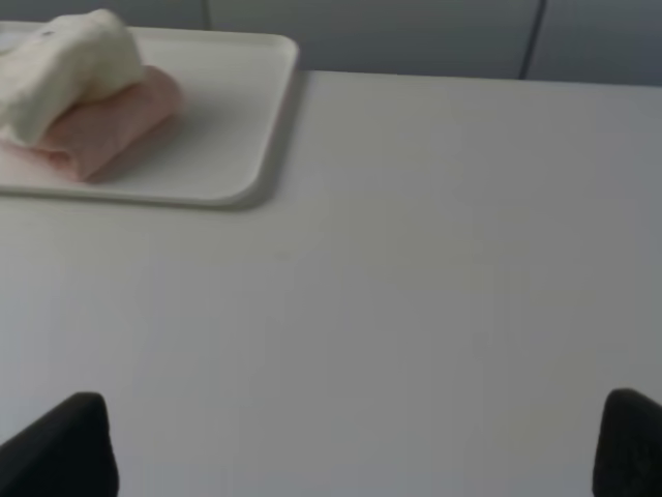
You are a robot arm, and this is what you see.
point x=116, y=209 camera depth: 51 centimetres.
point x=612, y=238 camera depth: 48 centimetres.
point x=341, y=480 camera depth: 36 centimetres.
point x=642, y=213 camera depth: 49 centimetres.
point x=213, y=183 camera depth: 53 centimetres.
point x=252, y=231 camera depth: 49 centimetres.
point x=530, y=359 camera distance: 41 centimetres.
3D dist point x=642, y=213 to point x=213, y=183: 35 centimetres.
